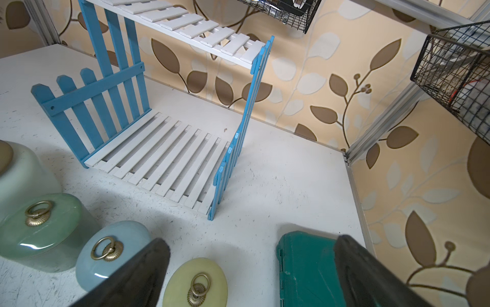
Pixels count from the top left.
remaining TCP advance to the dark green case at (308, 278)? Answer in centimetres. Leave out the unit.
11.1
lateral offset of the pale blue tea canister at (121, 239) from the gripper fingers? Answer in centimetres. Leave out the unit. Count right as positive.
-17.4
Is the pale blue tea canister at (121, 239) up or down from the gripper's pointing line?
down
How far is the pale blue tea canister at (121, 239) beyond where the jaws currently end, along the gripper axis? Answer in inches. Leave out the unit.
3.7
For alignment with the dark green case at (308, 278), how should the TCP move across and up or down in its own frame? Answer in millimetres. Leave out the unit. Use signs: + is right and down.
+101, +229
